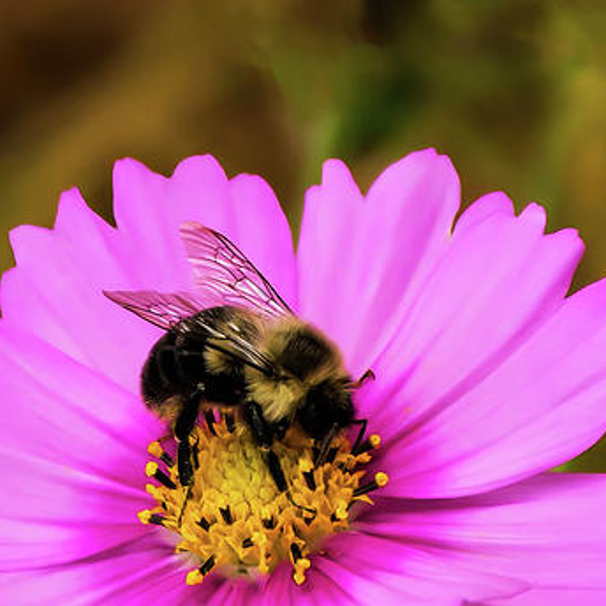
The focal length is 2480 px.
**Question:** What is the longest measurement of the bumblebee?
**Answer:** around 2.0 cm

